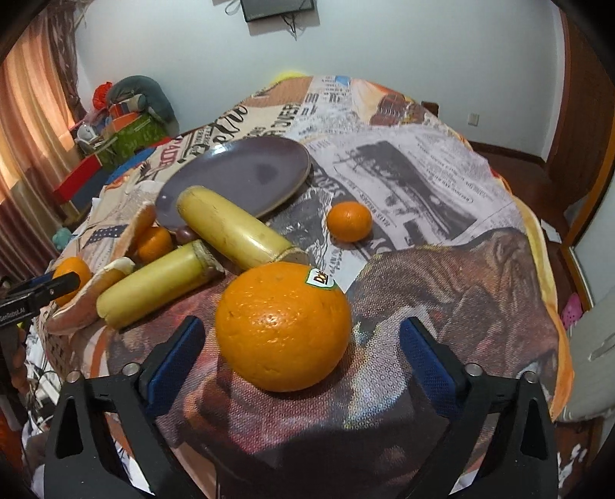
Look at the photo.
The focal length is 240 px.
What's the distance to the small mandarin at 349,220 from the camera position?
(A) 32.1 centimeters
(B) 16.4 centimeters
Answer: B
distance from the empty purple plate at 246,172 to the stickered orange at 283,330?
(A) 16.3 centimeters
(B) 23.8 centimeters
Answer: B
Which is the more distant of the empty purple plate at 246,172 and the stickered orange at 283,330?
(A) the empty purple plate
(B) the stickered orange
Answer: A
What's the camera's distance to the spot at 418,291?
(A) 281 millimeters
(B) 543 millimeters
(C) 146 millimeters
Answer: C
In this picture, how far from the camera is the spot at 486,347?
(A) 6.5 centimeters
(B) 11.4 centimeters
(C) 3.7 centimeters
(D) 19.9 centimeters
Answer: B
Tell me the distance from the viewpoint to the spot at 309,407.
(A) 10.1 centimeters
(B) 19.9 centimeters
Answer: A
